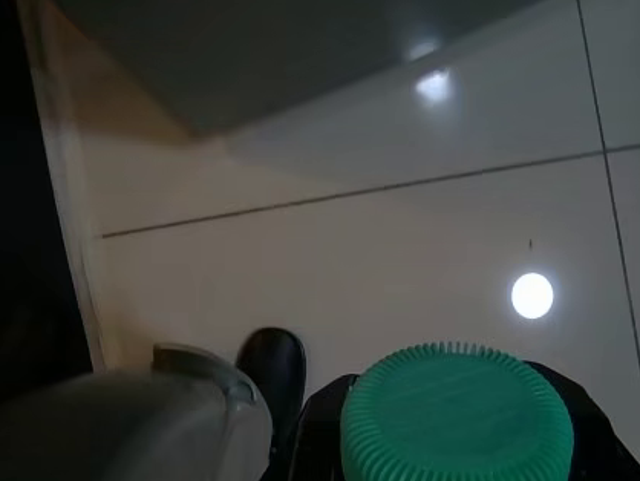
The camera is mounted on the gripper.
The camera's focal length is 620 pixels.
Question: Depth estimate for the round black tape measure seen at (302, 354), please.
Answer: Not in view.

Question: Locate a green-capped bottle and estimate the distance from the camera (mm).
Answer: (458, 478), 62 millimeters

